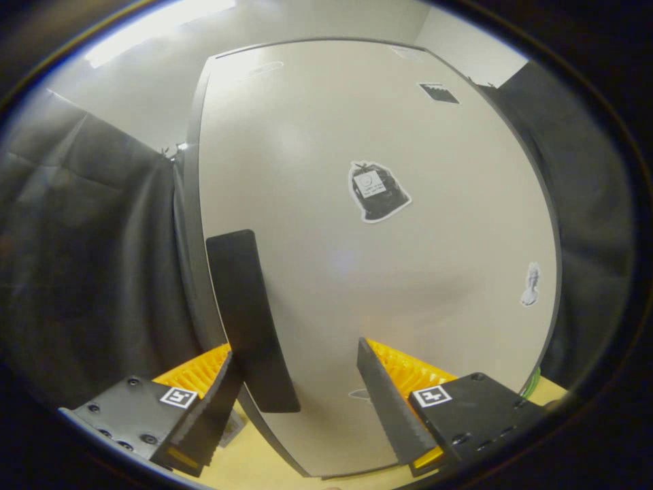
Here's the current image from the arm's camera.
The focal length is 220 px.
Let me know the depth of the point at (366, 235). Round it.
16 cm

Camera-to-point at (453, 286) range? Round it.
15 cm

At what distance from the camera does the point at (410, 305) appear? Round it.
15 cm

